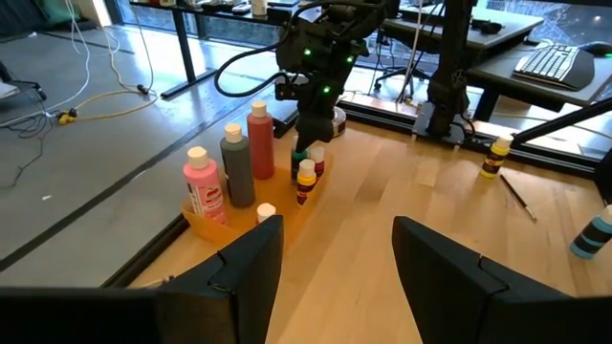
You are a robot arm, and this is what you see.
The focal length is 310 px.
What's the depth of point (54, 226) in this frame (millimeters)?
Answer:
1601 mm
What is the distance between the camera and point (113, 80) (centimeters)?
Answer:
301.6 cm
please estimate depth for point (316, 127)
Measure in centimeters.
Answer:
49.4 cm
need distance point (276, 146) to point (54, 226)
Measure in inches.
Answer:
60.8 in
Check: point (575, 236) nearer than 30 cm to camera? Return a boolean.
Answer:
False
